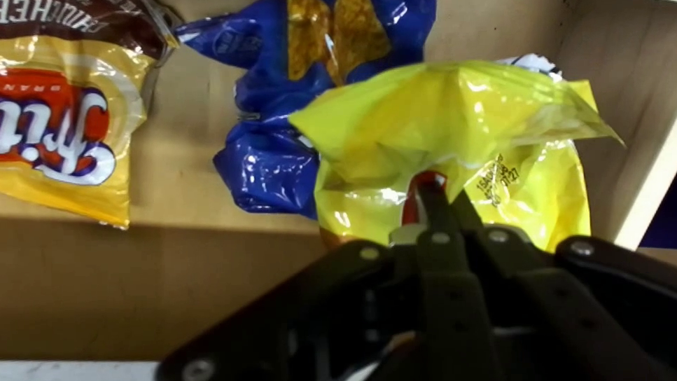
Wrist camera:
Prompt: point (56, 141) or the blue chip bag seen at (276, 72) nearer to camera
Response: the blue chip bag seen at (276, 72)

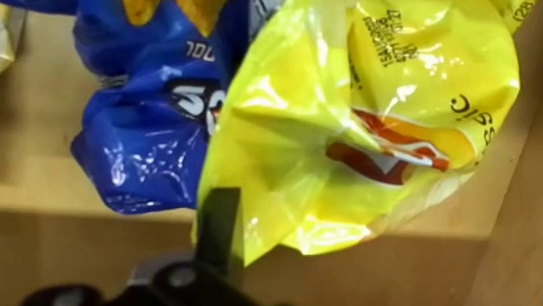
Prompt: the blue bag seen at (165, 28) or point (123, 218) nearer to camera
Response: the blue bag seen at (165, 28)

